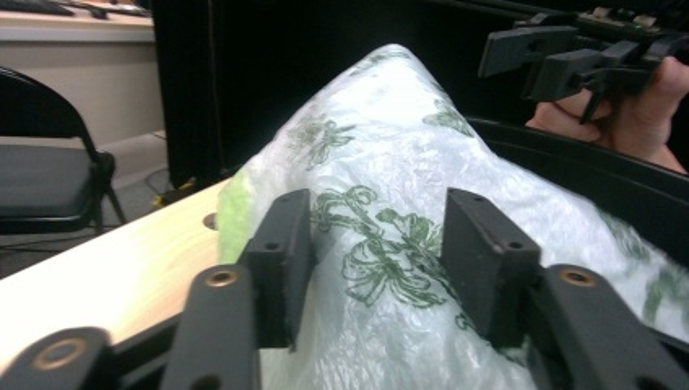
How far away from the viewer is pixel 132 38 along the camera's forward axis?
144.2cm

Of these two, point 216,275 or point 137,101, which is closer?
point 216,275

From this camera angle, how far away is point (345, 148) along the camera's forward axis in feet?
0.532

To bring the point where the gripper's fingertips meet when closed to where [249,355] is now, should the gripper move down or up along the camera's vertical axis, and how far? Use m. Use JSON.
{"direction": "down", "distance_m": 0.017}

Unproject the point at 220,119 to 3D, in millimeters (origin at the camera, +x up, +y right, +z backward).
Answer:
(338, -560, -1591)

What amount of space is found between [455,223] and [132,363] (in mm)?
79

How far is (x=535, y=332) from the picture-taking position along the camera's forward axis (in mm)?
71

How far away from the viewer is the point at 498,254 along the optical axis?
7.4cm

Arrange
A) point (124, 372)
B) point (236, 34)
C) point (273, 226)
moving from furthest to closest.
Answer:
point (236, 34), point (273, 226), point (124, 372)

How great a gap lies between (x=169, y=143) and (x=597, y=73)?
1550 millimetres

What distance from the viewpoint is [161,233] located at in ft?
1.602

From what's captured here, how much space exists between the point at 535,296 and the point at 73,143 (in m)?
1.726

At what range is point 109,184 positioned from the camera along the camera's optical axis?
3.189 ft

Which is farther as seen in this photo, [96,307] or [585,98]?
[96,307]

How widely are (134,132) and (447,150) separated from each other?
1.789 m

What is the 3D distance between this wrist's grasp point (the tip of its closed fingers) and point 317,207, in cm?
2.8

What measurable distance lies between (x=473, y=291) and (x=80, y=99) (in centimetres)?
169.8

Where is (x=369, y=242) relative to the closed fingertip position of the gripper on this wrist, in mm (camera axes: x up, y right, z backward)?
(-9, -2, -3)

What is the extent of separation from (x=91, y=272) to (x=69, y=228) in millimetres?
586

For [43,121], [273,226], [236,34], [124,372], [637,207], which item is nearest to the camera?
[124,372]

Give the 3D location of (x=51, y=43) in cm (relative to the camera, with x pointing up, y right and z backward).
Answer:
(52.1, -101.0, -120.5)

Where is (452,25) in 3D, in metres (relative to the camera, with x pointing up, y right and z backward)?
(0.539, 0.347, -1.117)

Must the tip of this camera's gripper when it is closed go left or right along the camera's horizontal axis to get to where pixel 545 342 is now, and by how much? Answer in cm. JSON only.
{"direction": "right", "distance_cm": 2.8}

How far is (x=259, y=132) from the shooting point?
1.660 meters

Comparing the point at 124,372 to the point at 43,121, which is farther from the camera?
the point at 43,121

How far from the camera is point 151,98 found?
1.630m

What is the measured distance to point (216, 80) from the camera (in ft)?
4.907
